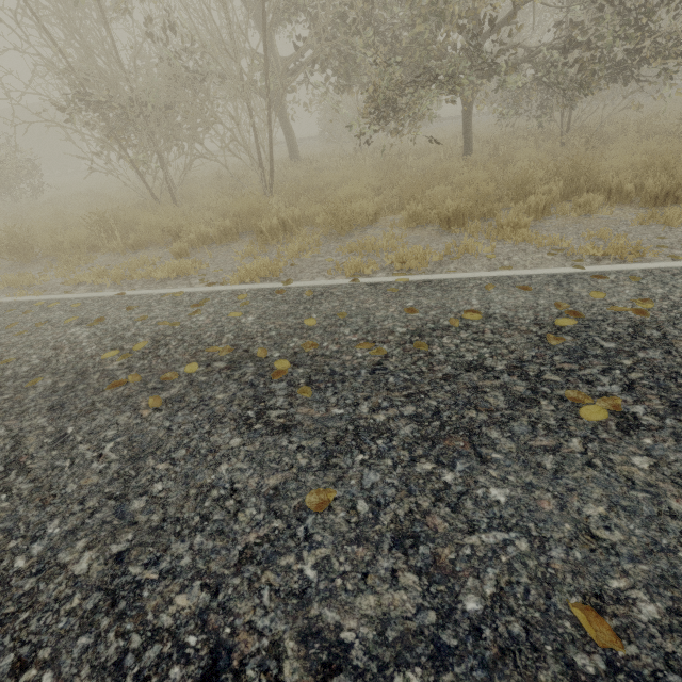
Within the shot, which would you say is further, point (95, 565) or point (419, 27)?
point (419, 27)

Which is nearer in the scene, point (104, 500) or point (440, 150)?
point (104, 500)

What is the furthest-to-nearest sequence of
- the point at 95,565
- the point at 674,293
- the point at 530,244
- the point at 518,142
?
the point at 518,142 > the point at 530,244 > the point at 674,293 > the point at 95,565

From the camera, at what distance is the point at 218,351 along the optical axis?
9.33 feet

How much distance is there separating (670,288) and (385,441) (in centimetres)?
291

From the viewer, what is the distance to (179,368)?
8.81 feet

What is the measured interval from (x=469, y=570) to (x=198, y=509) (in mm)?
1198

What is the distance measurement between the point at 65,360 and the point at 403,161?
34.2 ft

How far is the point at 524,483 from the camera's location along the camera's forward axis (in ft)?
4.99

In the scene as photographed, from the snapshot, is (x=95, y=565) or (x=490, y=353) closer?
(x=95, y=565)

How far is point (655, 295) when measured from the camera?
9.10 feet

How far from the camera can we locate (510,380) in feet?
6.88

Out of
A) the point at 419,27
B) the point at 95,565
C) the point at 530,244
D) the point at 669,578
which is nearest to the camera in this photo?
the point at 669,578

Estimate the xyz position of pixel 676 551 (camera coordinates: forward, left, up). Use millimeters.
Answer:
(1231, -1210, -760)

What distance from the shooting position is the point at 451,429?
1.82 meters

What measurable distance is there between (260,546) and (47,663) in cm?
77

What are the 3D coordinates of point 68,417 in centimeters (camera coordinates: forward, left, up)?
(232, 185, -52)

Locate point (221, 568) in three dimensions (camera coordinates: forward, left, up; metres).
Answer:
(1.38, 0.48, -0.92)

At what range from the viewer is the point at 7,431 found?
7.45 ft

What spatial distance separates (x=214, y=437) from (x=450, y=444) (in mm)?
1318

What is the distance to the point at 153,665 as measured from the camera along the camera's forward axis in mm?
1143

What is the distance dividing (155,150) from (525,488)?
11123 millimetres

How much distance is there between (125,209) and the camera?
831 cm
